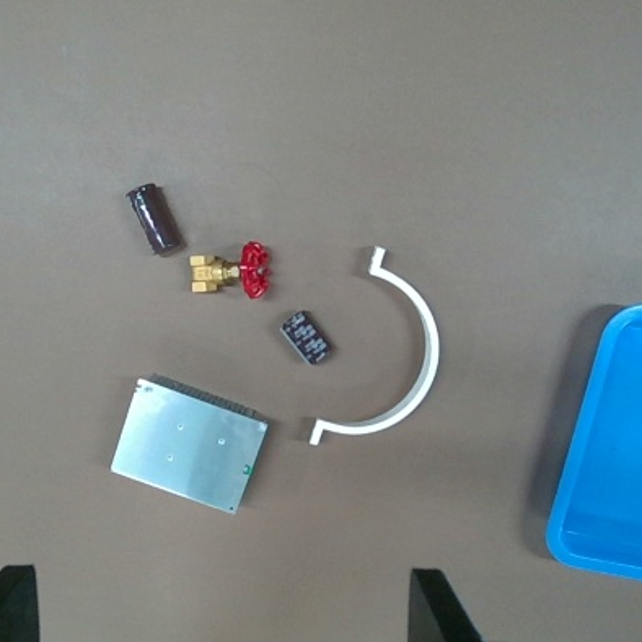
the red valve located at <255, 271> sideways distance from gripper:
Right 3 millimetres.
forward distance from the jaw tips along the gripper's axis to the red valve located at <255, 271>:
416 millimetres.
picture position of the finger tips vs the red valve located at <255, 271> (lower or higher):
Lower.
